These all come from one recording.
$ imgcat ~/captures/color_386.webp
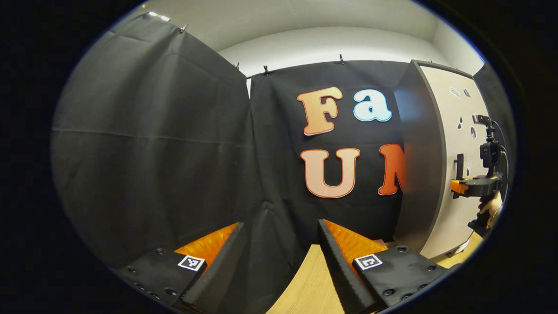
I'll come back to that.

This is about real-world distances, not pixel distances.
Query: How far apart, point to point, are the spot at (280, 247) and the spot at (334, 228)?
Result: about 91.9 centimeters
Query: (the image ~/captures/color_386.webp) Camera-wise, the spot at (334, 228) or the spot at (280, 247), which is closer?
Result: the spot at (334, 228)
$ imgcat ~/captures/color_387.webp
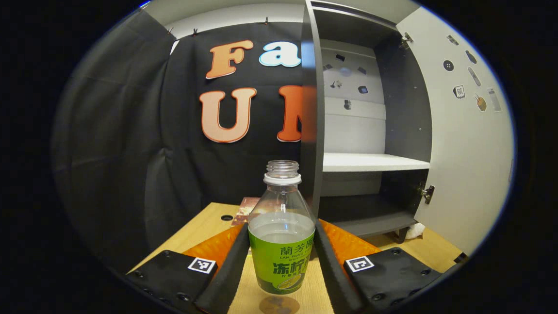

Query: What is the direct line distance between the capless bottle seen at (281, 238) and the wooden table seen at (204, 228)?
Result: about 56.3 centimeters
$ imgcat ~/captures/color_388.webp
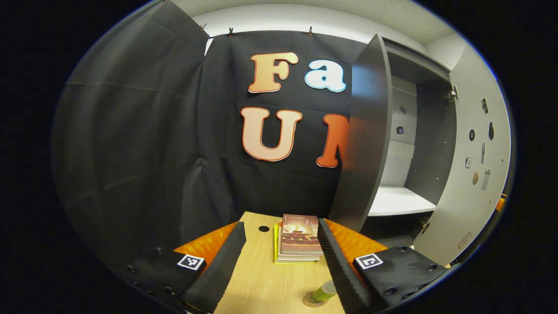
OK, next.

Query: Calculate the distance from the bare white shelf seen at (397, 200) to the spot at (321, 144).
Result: about 47.2 centimeters
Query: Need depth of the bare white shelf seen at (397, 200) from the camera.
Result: about 42.1 centimeters
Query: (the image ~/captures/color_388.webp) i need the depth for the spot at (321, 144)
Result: about 75.7 centimeters
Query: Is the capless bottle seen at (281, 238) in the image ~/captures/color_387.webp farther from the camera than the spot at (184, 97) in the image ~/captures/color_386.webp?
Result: no
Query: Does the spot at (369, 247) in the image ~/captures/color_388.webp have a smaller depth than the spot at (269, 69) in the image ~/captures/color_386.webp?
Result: yes
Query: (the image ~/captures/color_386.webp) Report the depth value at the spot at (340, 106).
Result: about 79.3 centimeters
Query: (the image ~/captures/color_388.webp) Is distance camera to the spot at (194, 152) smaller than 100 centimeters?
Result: yes
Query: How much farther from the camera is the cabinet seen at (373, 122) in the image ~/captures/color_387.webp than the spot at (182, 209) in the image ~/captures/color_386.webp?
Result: 12.5 centimeters
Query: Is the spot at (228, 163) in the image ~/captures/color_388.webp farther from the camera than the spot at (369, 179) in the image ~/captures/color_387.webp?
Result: yes
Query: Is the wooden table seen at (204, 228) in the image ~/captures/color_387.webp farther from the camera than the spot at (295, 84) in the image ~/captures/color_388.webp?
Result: no
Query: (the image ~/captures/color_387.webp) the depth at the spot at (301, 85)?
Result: about 67.7 centimeters
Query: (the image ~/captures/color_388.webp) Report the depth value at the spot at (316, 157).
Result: about 77.4 centimeters
